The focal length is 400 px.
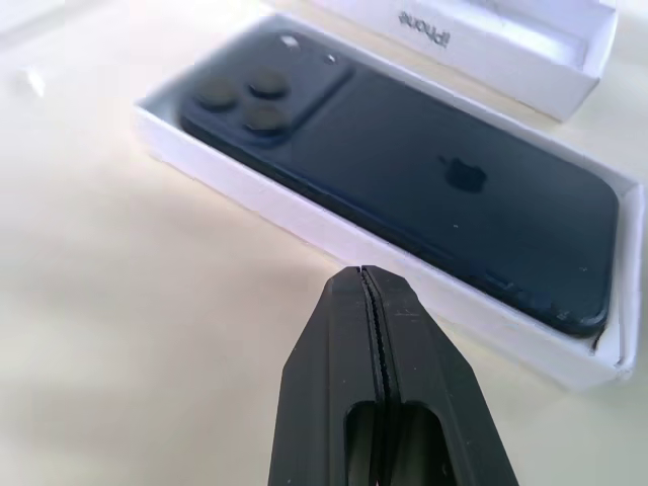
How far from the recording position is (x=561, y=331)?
119mm

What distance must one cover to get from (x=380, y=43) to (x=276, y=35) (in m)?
0.088

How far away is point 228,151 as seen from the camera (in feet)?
0.459

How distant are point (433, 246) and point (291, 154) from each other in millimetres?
57

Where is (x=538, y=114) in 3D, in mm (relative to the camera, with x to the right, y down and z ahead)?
(123, -75, 228)

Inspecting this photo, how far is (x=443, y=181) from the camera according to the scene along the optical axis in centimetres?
14.2

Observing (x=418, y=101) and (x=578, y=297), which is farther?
(x=418, y=101)

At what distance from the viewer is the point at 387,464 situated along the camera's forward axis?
6.3 centimetres

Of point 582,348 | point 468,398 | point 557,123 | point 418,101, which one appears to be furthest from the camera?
point 557,123

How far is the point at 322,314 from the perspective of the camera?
0.075 metres

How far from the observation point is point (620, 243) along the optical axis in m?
0.153

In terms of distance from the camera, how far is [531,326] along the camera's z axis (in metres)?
0.117

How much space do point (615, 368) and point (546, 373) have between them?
1.9 centimetres

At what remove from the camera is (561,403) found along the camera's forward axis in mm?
128

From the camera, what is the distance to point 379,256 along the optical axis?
0.419 ft

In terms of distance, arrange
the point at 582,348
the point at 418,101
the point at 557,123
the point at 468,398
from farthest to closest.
the point at 557,123 > the point at 418,101 > the point at 582,348 > the point at 468,398

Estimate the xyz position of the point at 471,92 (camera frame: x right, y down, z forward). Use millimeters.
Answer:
(84, -87, 227)

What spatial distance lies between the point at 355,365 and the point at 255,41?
0.160 m

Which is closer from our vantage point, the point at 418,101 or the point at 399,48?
the point at 418,101

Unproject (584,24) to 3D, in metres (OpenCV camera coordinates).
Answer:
(0.176, -0.148, 0.265)

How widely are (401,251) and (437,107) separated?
79 millimetres

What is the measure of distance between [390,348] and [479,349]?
8.3cm

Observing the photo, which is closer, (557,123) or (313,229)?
(313,229)
